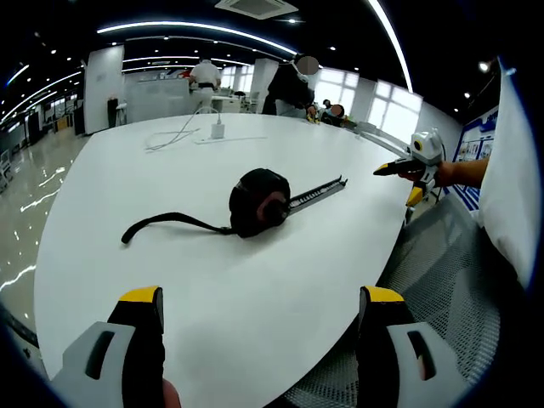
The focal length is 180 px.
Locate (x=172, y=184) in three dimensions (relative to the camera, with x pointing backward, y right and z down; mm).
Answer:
(-320, -186, -45)

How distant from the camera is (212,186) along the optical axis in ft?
1.100

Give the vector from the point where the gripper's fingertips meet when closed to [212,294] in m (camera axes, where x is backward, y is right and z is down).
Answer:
(-0.052, -0.062, 0.034)

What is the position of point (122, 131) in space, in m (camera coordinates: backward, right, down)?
(-0.596, -0.691, -0.361)

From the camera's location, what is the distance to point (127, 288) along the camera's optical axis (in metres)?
0.140

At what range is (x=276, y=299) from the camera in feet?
0.583

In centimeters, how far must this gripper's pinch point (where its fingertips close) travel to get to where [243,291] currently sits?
7.7

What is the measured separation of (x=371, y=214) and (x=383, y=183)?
300mm

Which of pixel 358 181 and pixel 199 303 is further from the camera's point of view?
pixel 358 181

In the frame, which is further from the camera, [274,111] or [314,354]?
[274,111]

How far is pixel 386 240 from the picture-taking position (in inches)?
11.59

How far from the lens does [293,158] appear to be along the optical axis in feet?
1.798

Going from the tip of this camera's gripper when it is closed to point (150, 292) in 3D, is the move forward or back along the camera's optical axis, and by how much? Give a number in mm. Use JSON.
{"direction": "back", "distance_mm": 41}

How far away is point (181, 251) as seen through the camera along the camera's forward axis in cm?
20.3

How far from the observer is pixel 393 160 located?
1.060 meters

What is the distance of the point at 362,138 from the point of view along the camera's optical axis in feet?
4.937

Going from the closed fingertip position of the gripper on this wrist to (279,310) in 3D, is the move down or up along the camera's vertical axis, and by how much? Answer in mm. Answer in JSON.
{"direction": "down", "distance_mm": 51}

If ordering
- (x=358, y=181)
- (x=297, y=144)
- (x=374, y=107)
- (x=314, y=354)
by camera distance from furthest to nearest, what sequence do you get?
(x=374, y=107)
(x=297, y=144)
(x=358, y=181)
(x=314, y=354)

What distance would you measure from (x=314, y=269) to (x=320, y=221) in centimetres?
11.0

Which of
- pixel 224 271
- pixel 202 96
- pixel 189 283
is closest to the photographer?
pixel 189 283

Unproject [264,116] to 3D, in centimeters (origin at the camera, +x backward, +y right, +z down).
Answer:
(-121.6, -1.7, -66.5)

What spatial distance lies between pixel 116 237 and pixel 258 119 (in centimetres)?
109.0

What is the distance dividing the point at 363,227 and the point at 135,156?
590 mm

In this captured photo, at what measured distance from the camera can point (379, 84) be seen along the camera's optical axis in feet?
11.693

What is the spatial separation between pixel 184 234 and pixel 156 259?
55 mm

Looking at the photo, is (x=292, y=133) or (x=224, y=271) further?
(x=292, y=133)

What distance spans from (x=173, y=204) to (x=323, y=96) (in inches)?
250.34
